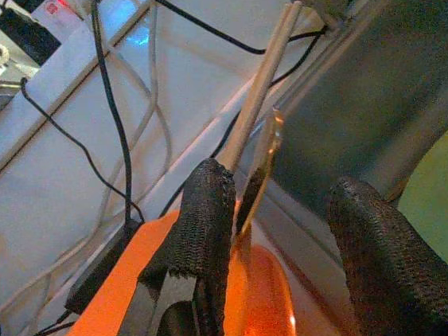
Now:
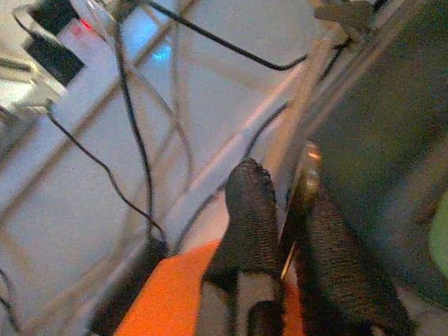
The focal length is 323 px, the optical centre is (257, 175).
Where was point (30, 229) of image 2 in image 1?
[5, 210]
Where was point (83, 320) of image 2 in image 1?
[61, 301]
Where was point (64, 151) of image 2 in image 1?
[41, 131]
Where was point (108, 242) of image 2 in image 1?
[87, 223]
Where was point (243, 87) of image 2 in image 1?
[223, 70]
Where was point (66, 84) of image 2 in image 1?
[42, 64]
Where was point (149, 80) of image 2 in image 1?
[128, 61]
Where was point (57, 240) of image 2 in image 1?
[34, 221]
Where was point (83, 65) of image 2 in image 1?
[59, 44]
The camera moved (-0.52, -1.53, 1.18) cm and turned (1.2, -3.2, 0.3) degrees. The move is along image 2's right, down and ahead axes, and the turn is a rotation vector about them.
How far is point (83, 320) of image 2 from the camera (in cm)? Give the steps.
Same point in image 1: (61, 301)
Lens distortion: small
Without the rotation = (61, 301) rotated by (-1.2, 3.2, -0.3) degrees = (84, 306)
Shift in y = 306 − 320 = -14 px
Pixels from centre = 306 − 175 = 131 px
Depth = (focal length × move down − pixels from centre × move ahead) / shift = (323 × (-1.53) − 131 × 1.18) / (-14) = (-494.19 − 154.58) / (-14) = -648.77 / (-14) = 46.3 cm
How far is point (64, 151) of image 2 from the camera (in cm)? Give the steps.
Same point in image 1: (41, 131)
Lens distortion: small
Without the rotation = (41, 131) rotated by (-1.2, 3.2, -0.3) degrees = (66, 140)
Shift in y = 140 − 151 = -11 px
Pixels from centre = 140 − 175 = -35 px
Depth = (focal length × move down − pixels from centre × move ahead) / shift = (323 × (-1.53) − (-35) × 1.18) / (-11) = (-494.19 − (-41.3)) / (-11) = -452.89 / (-11) = 41.2 cm
